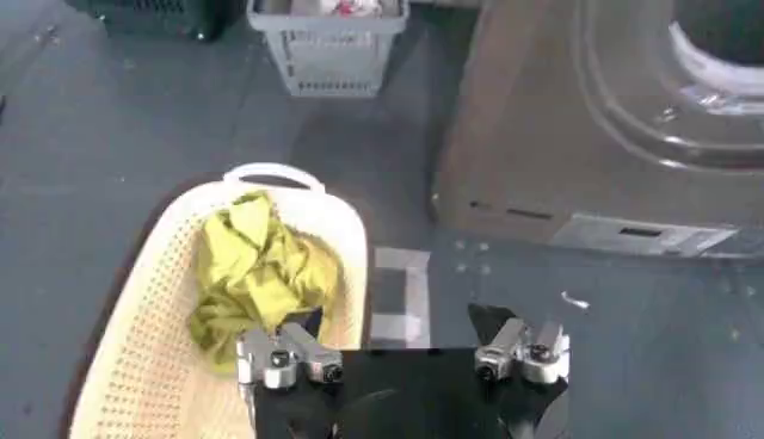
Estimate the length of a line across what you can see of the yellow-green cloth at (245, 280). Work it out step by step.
Real span: about 20.2 cm
Edge pixels: (199, 299), (329, 248)
Span in the image = sqrt((329 - 199)^2 + (299 - 248)^2) = 140 px
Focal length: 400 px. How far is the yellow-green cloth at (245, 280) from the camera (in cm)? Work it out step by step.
Distance = focal length * real span / span in the image = 400 * 20.2 / 140 = 57.7 cm
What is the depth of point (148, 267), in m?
0.460
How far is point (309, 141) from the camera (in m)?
0.825
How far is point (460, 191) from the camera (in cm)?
63.3
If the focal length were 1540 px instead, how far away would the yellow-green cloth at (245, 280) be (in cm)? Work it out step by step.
Distance = focal length * real span / span in the image = 1540 * 20.2 / 140 = 222.2 cm
